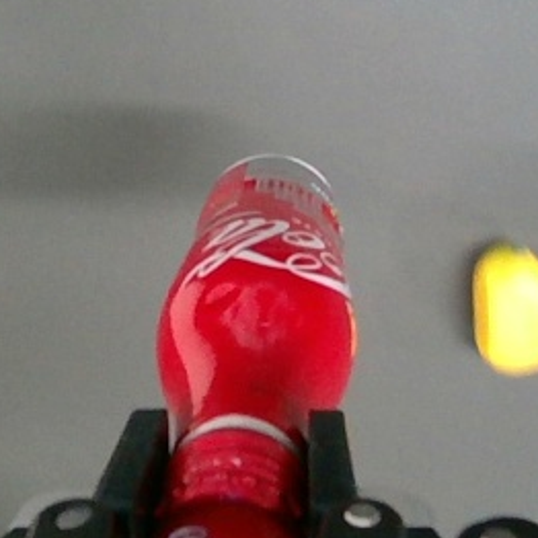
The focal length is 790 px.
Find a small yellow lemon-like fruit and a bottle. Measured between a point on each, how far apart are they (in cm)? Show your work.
Small yellow lemon-like fruit: at (510, 280), depth ~ 47.4 cm
Bottle: at (255, 327), depth ~ 17.8 cm
Difference across the image ~ 14.7 cm
Depth difference = 47.4 - 17.8 = 29.6 cm
Straight-line distance = sqrt(difference across the image**2 + depth difference**2) = sqrt(14.7**2 + 29.6**2) = 33.0 cm
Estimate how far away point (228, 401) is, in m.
0.15
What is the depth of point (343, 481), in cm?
12.1
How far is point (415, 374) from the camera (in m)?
0.55
